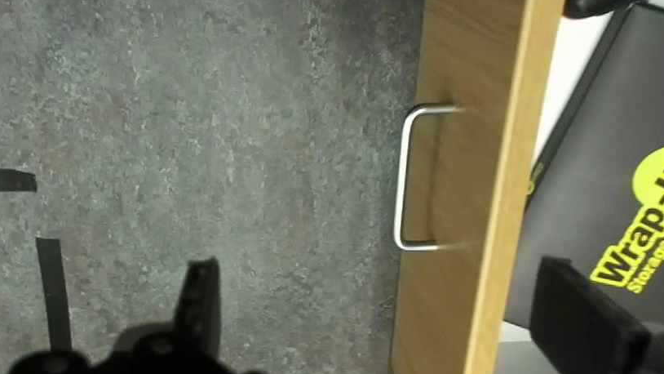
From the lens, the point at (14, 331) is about 129 cm away.
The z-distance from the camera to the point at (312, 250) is 133 cm.
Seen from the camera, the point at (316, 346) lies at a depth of 144 cm.
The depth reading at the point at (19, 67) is 106 cm.
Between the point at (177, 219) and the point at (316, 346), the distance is 47 cm.
